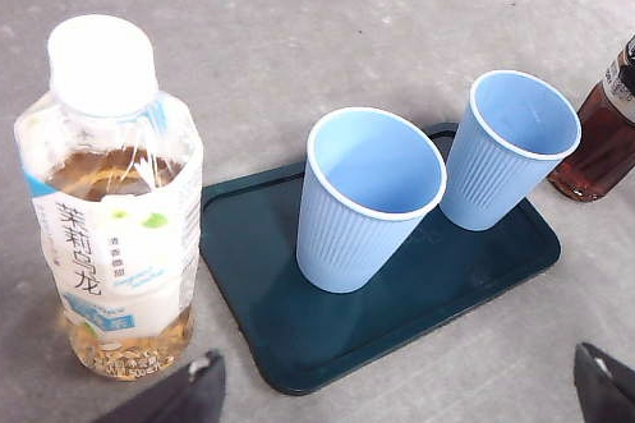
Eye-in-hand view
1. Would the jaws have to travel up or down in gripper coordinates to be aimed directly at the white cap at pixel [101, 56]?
up
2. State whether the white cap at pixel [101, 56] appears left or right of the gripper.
left
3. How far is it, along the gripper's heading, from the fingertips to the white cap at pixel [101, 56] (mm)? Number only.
94
